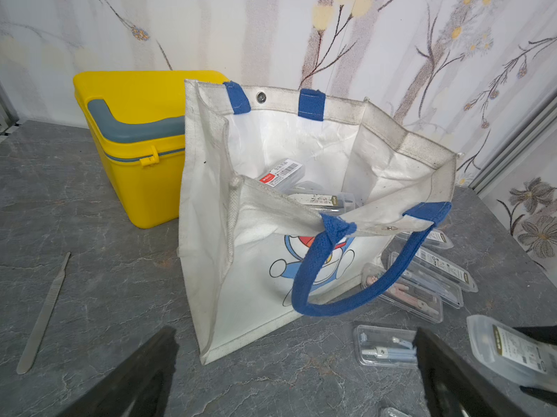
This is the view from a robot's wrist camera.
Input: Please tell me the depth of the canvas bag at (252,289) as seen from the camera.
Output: 0.260 meters
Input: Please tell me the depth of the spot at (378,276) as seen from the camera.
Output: 0.379 meters
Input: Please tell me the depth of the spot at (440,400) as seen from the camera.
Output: 0.075 meters
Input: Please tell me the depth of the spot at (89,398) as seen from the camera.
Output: 0.068 meters
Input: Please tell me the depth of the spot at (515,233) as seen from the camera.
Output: 0.623 meters
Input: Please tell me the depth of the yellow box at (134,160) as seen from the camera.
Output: 0.274 meters
